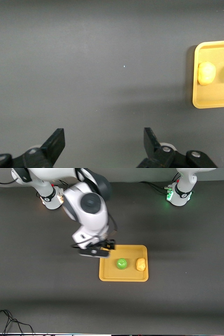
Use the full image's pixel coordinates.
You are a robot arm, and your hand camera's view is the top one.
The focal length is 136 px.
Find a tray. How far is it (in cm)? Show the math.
Pixel: (206, 103)
Opposite edges: (208, 42), (208, 107)
Apparent size = 107 - 42 = 65 px
True size ~ 26.7 cm
Depth = focal length * true size / apparent size = 136 * 26.7 / 65 = 55.9 cm
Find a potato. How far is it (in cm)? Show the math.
Pixel: (206, 73)
Opposite edges: (206, 84), (207, 61)
Apparent size = sqrt((207 - 206)**2 + (84 - 61)**2) = 23 px
True size ~ 9.0 cm
Depth = focal length * true size / apparent size = 136 * 9.0 / 23 = 53.2 cm
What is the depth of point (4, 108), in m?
0.578
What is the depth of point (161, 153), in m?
0.101
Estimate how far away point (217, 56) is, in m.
0.539
